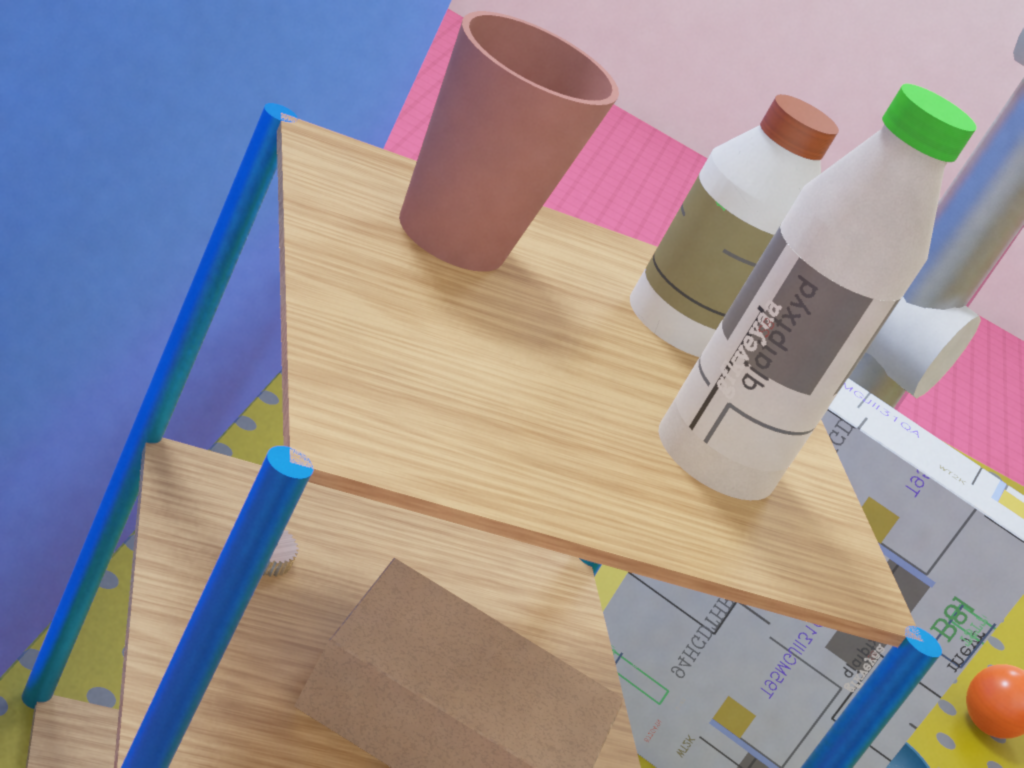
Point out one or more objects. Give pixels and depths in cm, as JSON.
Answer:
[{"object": "bottle", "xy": [729, 222], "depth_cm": 70.2}]

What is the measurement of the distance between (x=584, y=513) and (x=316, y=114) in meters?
0.836

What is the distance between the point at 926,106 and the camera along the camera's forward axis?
0.584m

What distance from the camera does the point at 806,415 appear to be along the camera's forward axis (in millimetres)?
631

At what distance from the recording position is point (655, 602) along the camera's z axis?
107.4 cm

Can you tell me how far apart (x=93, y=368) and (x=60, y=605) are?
0.272 meters

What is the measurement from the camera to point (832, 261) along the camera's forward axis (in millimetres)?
597

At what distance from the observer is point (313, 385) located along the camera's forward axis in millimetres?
582

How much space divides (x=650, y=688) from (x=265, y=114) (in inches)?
20.21

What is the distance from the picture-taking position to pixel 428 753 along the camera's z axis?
2.341 feet

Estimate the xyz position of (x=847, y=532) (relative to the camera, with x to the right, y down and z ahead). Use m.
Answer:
(0.132, 0.058, 0.665)

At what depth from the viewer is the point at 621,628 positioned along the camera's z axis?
109.1 centimetres

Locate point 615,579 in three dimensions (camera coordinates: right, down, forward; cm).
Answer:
(7.8, 14.7, 126.8)

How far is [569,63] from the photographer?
708mm

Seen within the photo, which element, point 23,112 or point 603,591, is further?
point 603,591

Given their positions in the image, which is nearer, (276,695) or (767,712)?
(276,695)

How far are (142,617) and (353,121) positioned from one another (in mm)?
866

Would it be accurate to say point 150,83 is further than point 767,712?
No
